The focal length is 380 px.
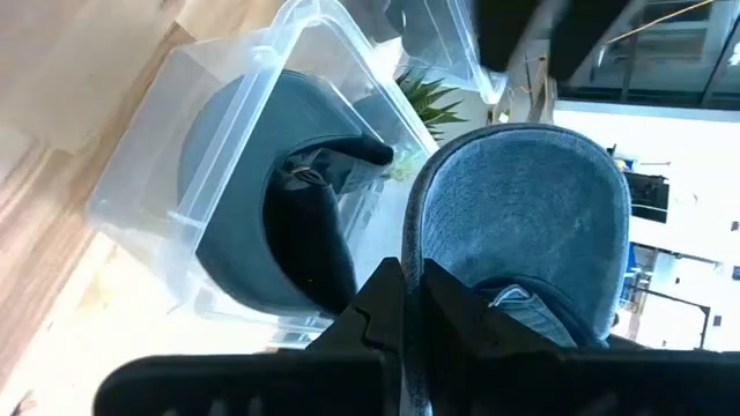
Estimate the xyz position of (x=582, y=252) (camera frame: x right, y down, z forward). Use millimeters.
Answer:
(91, 20, 165)

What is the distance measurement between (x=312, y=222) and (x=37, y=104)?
0.185 metres

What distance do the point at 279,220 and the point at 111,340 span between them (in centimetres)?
15.9

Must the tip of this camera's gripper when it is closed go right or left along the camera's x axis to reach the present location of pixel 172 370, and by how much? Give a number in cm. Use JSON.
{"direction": "left", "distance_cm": 2.9}

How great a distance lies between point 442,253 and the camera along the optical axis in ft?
0.474

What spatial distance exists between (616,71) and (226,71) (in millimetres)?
5606

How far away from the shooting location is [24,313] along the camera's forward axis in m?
0.237

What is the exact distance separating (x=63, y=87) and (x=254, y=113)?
148 mm

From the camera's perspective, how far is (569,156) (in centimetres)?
14.8

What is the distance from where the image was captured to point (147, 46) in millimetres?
260

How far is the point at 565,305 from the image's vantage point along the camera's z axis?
164mm

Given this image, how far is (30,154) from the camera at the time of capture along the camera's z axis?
0.727 ft

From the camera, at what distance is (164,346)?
326 millimetres

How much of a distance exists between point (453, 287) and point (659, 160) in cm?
595.8

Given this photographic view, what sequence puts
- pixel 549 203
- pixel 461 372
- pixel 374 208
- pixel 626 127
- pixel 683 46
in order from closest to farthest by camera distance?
1. pixel 461 372
2. pixel 549 203
3. pixel 374 208
4. pixel 683 46
5. pixel 626 127

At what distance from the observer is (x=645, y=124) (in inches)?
184.73

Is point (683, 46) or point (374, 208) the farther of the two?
point (683, 46)

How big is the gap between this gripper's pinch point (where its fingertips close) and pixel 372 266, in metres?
0.278

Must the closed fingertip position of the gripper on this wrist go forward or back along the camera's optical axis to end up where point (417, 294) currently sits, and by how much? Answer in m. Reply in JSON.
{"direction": "back", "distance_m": 0.020}

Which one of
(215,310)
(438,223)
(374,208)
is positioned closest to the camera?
(438,223)

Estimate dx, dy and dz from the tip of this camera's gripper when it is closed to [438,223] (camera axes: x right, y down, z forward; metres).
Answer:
(0.012, -0.013, 0.028)

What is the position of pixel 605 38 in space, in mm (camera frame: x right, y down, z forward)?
(87, -64, 141)

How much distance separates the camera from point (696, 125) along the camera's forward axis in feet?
14.487

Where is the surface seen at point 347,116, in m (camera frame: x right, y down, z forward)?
(-0.023, -0.071, 0.289)

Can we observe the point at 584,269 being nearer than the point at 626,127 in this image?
Yes

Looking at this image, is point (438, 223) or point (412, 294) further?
point (438, 223)

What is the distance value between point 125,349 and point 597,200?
1.138 ft
